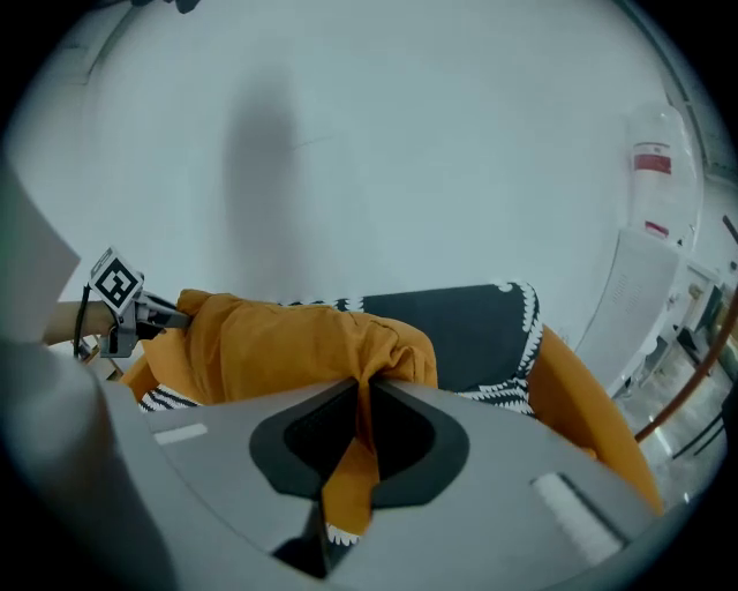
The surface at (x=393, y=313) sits 399 mm from the camera.
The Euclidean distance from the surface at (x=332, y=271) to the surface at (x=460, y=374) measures 421 mm.
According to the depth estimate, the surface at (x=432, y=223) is 353 mm from the camera.
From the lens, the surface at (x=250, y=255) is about 414 mm away.
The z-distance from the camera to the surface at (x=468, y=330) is 377 mm.
